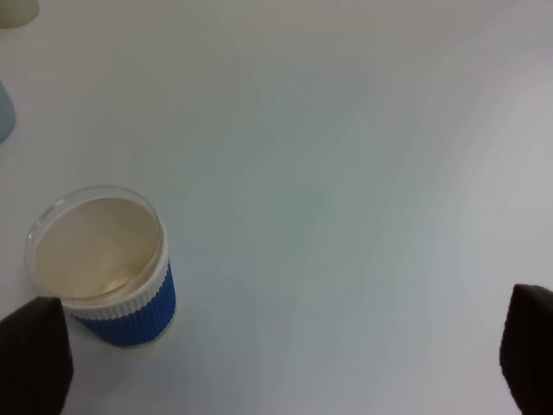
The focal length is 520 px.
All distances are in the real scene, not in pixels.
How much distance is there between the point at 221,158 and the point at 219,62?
133 mm

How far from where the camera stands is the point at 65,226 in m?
0.299

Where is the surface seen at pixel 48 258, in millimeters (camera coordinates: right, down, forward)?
(-126, 27, 292)

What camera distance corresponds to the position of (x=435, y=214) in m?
0.418

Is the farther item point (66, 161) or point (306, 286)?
point (66, 161)

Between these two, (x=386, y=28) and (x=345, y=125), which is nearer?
(x=345, y=125)

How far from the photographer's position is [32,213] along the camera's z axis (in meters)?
0.415

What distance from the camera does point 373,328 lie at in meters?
0.358

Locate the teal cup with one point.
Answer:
(4, 111)

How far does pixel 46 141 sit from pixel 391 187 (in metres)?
0.303

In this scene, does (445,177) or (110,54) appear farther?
(110,54)

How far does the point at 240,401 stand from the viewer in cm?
32.8

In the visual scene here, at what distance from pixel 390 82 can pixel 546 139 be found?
150mm

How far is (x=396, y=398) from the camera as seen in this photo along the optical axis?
33.0 cm

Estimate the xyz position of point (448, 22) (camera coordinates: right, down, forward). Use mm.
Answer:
(192, -207, 580)

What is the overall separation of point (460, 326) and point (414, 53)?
307mm

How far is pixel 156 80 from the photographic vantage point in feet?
1.691

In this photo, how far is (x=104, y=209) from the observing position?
303 mm
